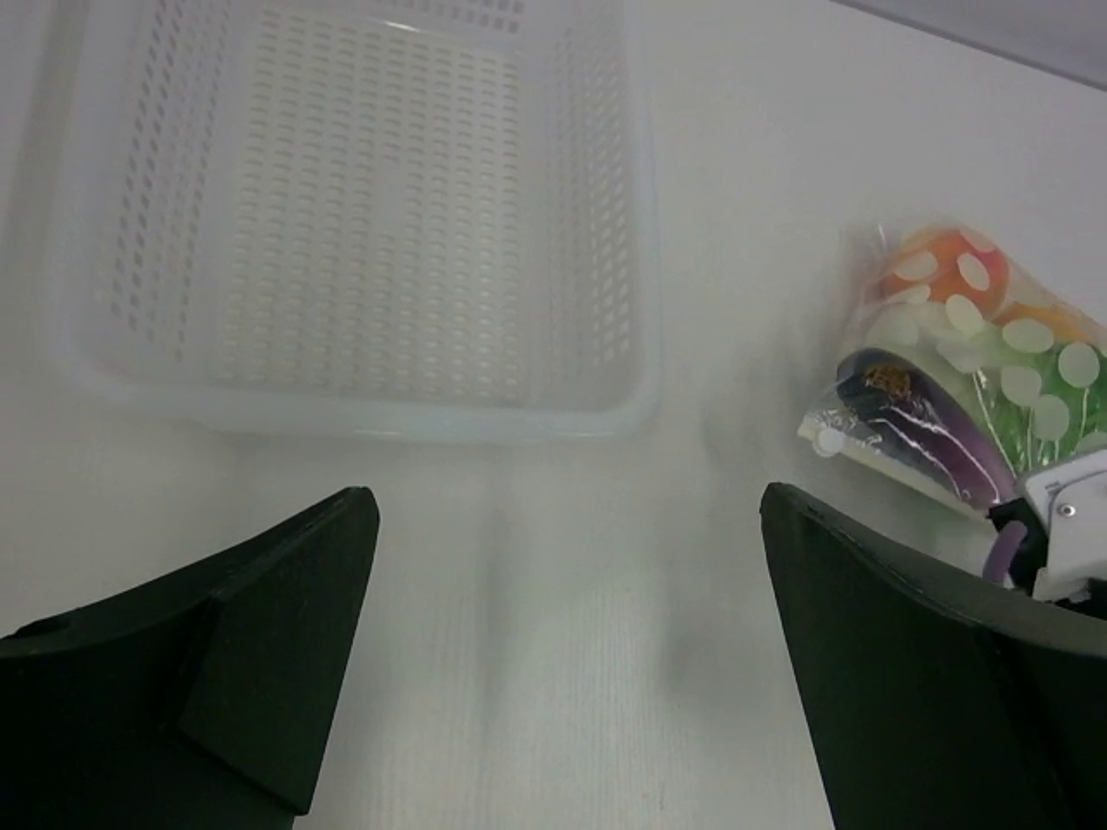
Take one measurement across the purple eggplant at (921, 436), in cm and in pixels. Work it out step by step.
Actual span ≈ 5.1 cm
Opposite edges: (897, 460), (955, 403)
Span in pixels = sqrt((955 - 897)^2 + (460 - 403)^2) = 81 px
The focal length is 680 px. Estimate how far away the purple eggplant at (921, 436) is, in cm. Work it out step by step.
Distance = focal length * actual span / span in pixels = 680 * 5.1 / 81 = 42.8 cm
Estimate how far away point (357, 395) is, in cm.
38.1
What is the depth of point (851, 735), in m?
0.102
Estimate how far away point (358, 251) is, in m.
0.406
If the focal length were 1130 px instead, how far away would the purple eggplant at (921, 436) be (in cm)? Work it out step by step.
Distance = focal length * actual span / span in pixels = 1130 * 5.1 / 81 = 71.1 cm
